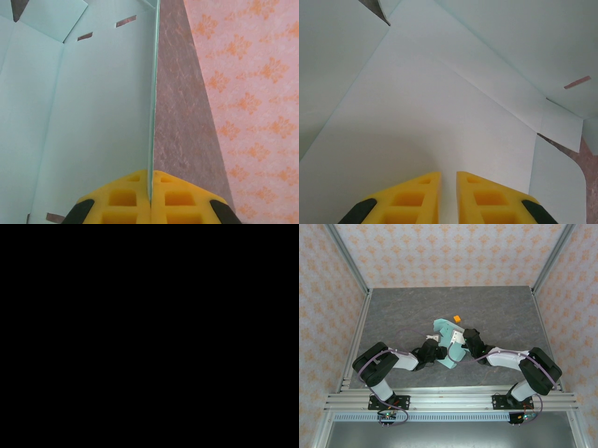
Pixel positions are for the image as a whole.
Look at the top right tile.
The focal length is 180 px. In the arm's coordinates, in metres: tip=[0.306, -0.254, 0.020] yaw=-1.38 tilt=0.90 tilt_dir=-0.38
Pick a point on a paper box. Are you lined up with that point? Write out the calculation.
Paper box: at (439, 102)
Going straight down, the gripper lands at: (439, 179)
Gap right in the picture ≈ -0.001 m
Gap up in the picture ≈ 0.043 m
Picture right, in the arm's axes = (cos(yaw), sin(yaw)) = (cos(-1.38), sin(-1.38)) = (0.190, -0.982)
Picture up, in the arm's axes = (-sin(yaw), cos(yaw)) = (0.982, 0.190)
Move = gap right × picture right + gap up × picture up = -0.001 × (0.190, -0.982) + 0.043 × (0.982, 0.190) = (0.042, 0.009) m
New position = tip + move = (0.306, -0.254) + (0.042, 0.009) = (0.348, -0.245) m
Length of the move = √(0.042² + 0.009²) = 0.043 m
Lined up (within 0.02 m)? 0.043 ≥ 0.02, so no
